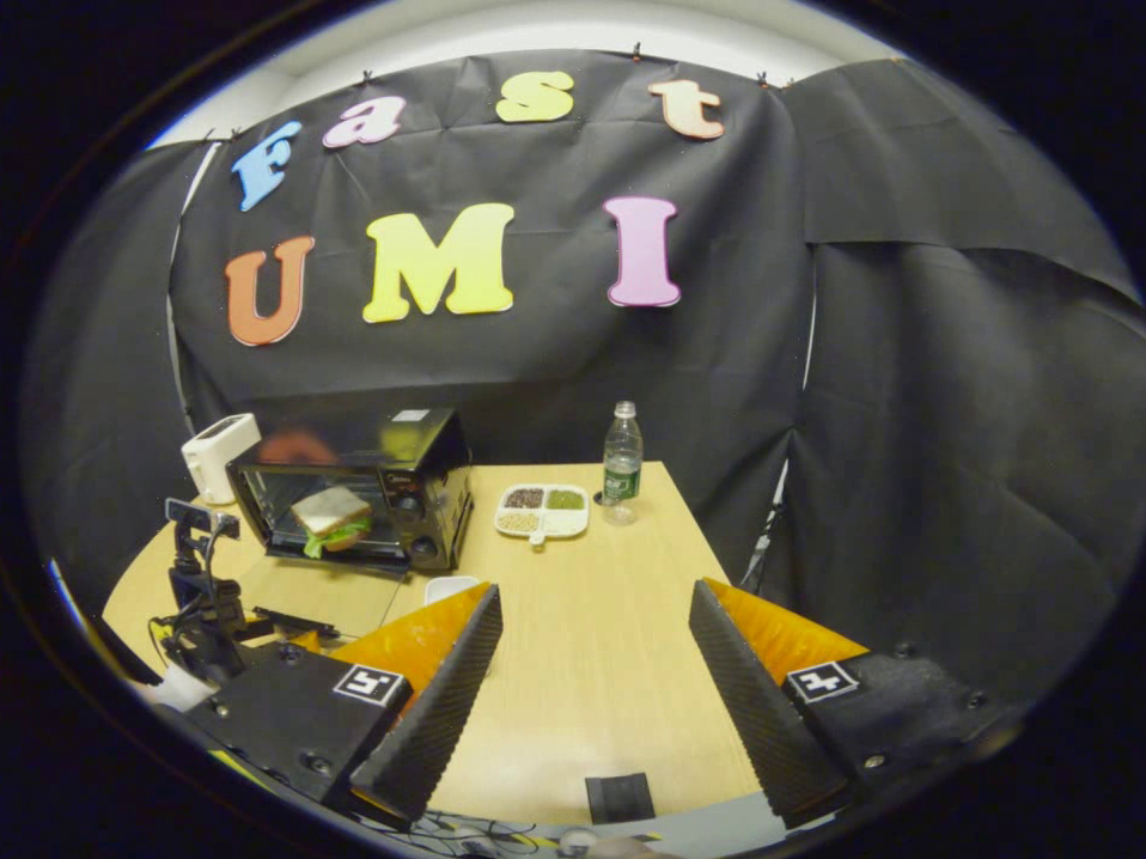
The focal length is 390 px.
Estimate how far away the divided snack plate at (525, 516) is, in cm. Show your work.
Physical size ≈ 15.8 cm
Opposite edges: (495, 513), (587, 517)
Size in pixels = √((587 − 495)² + (517 − 513)²) = 92 px
Distance from the camera = focal length × physical size / size in pixels = 390 × 15.8 / 92 = 67.0 cm
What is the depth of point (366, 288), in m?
0.694
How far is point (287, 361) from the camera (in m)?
0.712
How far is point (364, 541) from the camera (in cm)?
50.8
